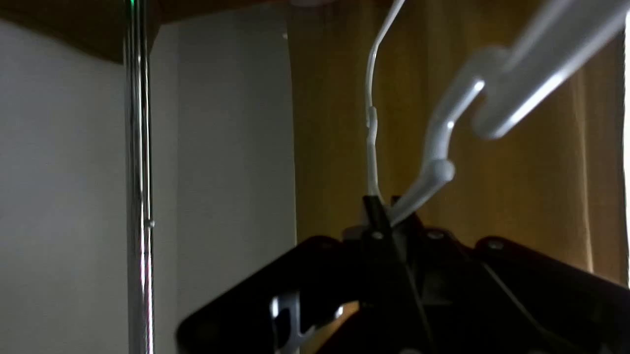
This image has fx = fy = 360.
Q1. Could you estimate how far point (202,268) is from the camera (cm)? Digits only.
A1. 172.2

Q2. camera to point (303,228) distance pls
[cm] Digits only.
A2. 133.1

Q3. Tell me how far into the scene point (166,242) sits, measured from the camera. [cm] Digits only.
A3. 173.7

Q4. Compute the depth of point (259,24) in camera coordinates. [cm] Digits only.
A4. 162.0

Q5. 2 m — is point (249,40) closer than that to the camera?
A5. Yes.

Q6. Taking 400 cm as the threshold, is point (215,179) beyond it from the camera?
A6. No.

